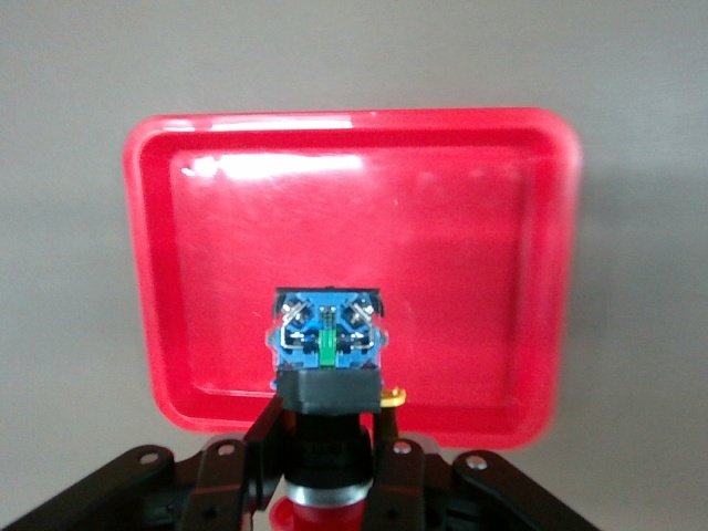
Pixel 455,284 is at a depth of 13.8 in.
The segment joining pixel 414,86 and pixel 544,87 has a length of 3.7 in.
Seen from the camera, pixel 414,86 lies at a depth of 12.6 in.
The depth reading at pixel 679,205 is 12.7 in.
